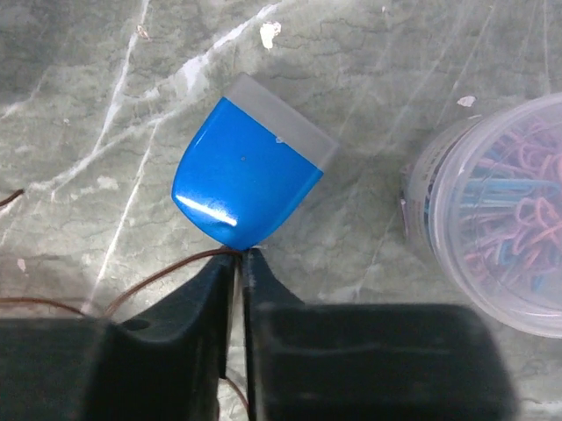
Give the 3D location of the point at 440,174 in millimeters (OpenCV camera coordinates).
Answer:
(41, -9, 101)

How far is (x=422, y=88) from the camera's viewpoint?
0.470ft

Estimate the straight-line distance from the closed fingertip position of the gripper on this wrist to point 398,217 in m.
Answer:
0.06

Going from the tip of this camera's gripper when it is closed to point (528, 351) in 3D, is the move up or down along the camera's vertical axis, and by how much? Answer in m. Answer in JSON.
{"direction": "down", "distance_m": 0.037}

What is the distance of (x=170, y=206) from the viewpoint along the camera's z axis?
152 mm

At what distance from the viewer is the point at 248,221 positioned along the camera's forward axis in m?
0.13

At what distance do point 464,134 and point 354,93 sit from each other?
0.05 m

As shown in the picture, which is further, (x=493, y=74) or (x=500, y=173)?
(x=493, y=74)

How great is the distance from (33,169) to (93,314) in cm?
6.6

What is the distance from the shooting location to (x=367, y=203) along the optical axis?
0.15 metres

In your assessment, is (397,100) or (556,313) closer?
(556,313)

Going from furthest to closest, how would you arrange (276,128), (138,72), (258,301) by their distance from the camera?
(138,72), (276,128), (258,301)

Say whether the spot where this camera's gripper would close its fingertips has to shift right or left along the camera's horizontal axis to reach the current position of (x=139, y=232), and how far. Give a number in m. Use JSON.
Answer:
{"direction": "left", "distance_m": 0.042}

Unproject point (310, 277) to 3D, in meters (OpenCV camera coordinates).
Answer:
(0.011, 0.027, 0.154)

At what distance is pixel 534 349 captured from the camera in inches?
6.09

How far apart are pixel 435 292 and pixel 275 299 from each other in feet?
0.29

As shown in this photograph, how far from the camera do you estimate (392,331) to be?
0.110 feet

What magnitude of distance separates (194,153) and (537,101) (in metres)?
0.10

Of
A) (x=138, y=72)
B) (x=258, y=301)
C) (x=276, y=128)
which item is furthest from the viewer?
(x=138, y=72)

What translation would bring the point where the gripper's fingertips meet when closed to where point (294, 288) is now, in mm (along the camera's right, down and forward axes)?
(22, 13, 6)

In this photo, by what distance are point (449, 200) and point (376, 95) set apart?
0.06m

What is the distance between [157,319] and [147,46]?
0.371 feet

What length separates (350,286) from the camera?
0.15 meters

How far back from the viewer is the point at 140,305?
15.7 cm

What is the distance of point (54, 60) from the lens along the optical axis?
5.72 inches

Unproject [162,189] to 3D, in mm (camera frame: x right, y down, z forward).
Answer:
(-48, -9, 151)

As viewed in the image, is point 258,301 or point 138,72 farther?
point 138,72
